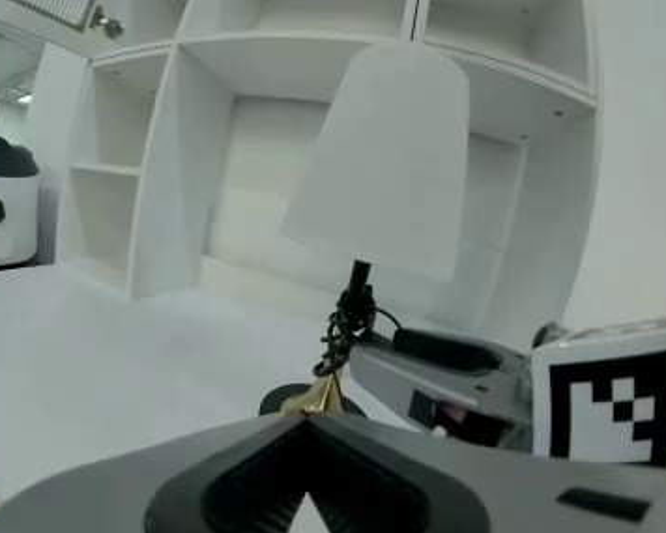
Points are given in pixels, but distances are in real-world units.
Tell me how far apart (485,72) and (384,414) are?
517 millimetres

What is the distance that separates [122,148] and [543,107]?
94.2cm

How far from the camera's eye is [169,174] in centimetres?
50.3

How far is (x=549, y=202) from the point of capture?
44.0cm

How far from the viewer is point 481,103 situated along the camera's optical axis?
437 mm

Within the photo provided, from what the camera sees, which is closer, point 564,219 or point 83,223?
point 564,219

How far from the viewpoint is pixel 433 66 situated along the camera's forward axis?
0.604ft

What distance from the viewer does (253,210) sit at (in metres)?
0.68

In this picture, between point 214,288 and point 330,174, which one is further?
point 214,288

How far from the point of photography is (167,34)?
0.61m

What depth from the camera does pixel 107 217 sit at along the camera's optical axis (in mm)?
638

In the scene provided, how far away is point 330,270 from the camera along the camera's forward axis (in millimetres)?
664

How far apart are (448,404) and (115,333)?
1.514 feet

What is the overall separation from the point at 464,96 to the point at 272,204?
53.2 centimetres

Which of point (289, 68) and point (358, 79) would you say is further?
point (289, 68)

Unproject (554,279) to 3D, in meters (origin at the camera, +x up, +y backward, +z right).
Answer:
(-0.020, -0.391, 0.349)

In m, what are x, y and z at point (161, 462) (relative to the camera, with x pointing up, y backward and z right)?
(-0.056, -0.061, -0.047)
